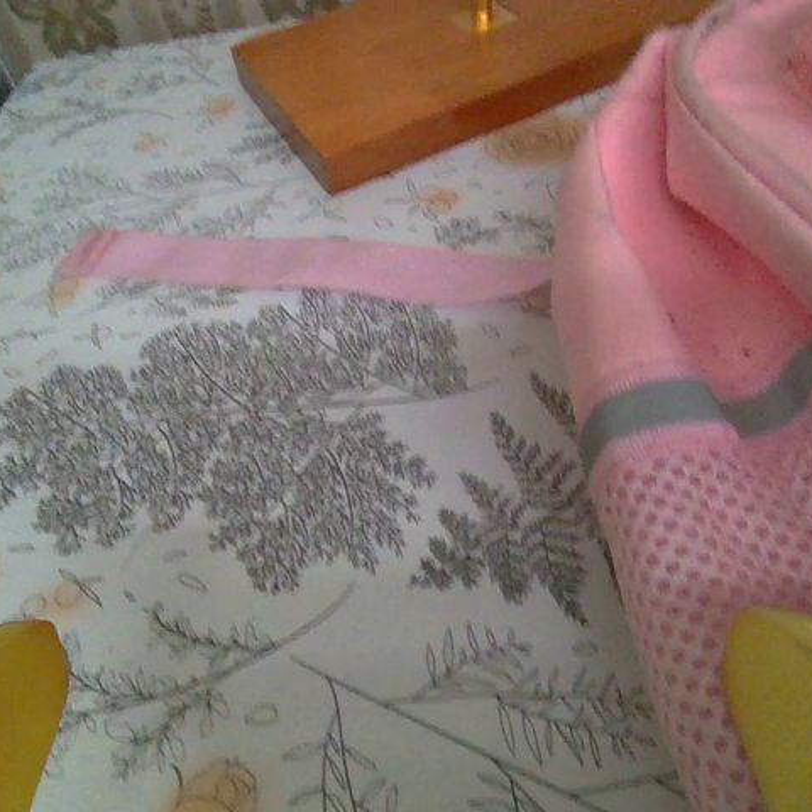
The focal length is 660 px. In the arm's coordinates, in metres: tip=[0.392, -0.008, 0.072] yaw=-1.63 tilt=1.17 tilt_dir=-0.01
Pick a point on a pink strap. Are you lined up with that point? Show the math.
Pink strap: at (379, 269)
Spot straight below the gripper: (428, 747)
Error right in the image ≈ -0.008 m
Error up in the image ≈ 0.150 m
Image right, in the arm's axes = (cos(yaw), sin(yaw)) = (cos(-1.63), sin(-1.63)) = (-0.059, -0.998)
Image up, in the arm's axes = (-sin(yaw), cos(yaw)) = (0.998, -0.059)
Move = error right · image right + error up · image up = -0.008 · (-0.059, -0.998) + 0.150 · (0.998, -0.059) = (0.150, -0.001) m
New position = tip + move = (0.392, -0.008) + (0.150, -0.001) = (0.542, -0.009) m
Distance to move = √(0.150² + (-0.001)²) = 0.150 m
Lined up (within 0.02 m)? 0.150 ≥ 0.02, so no
